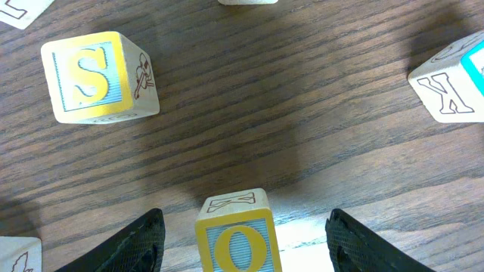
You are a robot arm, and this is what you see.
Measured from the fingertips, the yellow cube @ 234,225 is 0.5 centimetres away.
